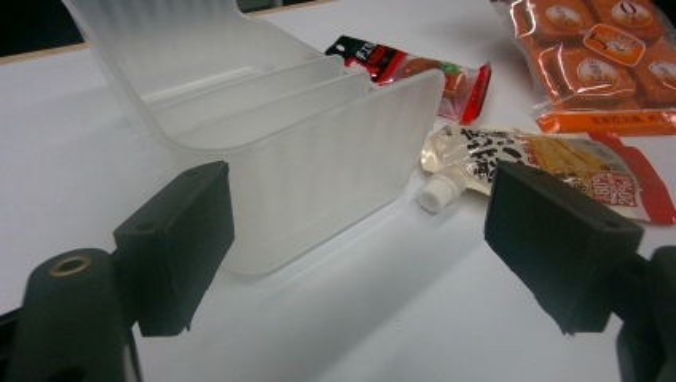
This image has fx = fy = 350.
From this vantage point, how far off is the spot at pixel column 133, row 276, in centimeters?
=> 6.8
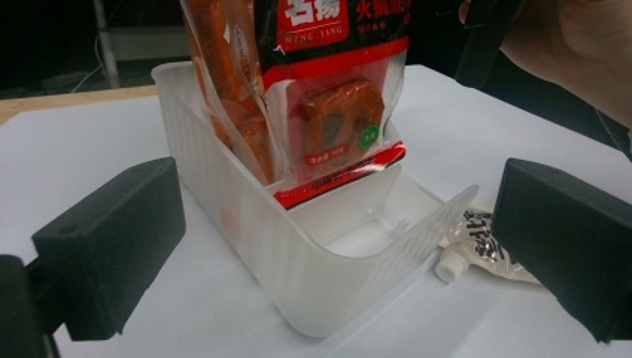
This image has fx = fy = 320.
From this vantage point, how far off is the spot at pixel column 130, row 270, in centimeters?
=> 6.8
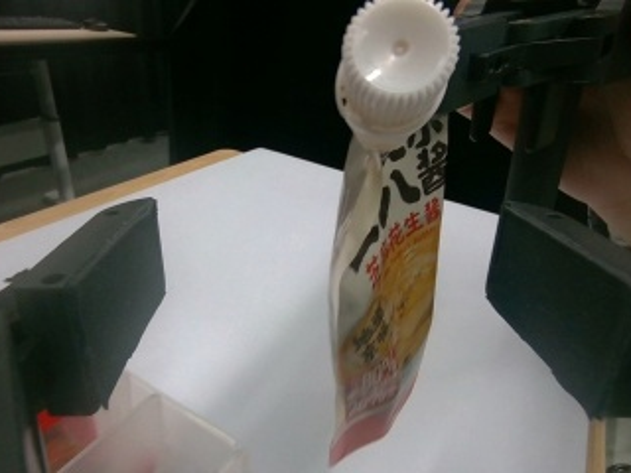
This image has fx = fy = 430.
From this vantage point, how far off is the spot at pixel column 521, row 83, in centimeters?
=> 15.0
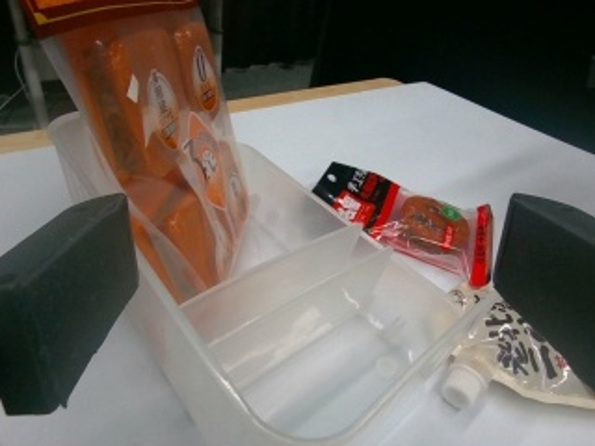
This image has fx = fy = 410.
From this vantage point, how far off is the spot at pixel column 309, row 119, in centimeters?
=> 51.3
